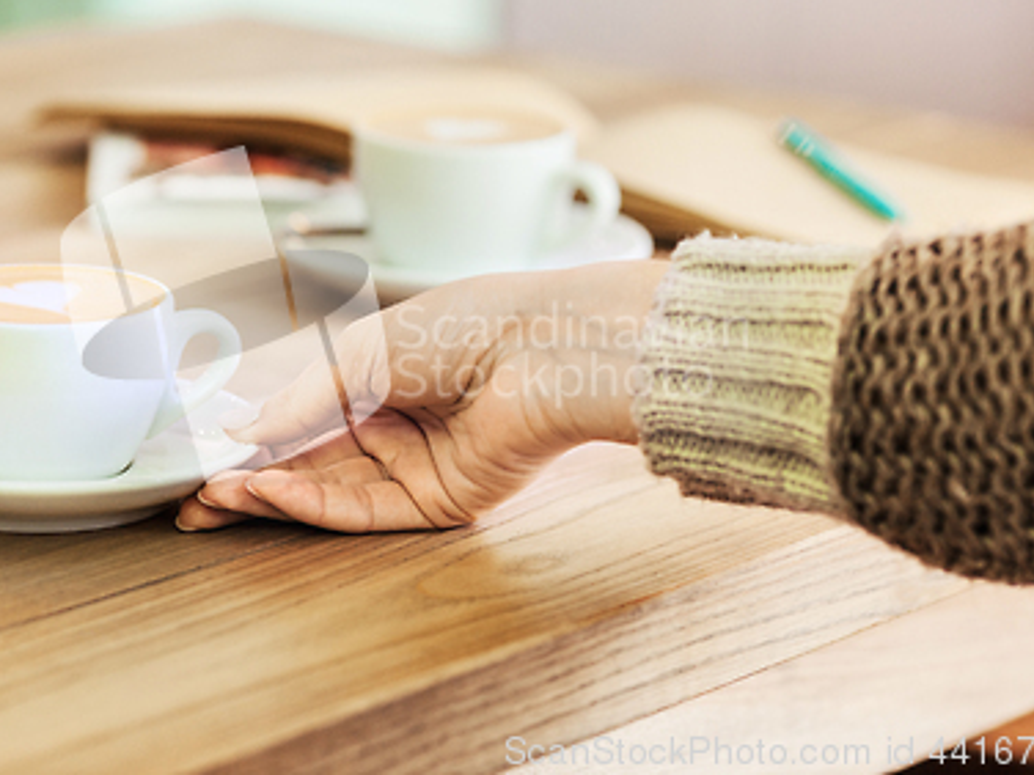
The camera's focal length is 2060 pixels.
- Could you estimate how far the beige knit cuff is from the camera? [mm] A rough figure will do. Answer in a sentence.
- From where the picture was taken, the beige knit cuff is about 637 millimeters away.
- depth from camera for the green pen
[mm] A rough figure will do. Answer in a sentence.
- The distance between the lens and the green pen is 972 millimeters.
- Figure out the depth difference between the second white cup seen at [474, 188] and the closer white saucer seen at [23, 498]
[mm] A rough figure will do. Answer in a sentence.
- Depth-wise, the second white cup seen at [474, 188] exceeds the white saucer seen at [23, 498] by 231 millimeters.
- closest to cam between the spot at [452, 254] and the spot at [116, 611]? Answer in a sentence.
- Weighing the spot at [452, 254] against the spot at [116, 611] for camera distance, the nearer is the spot at [116, 611].
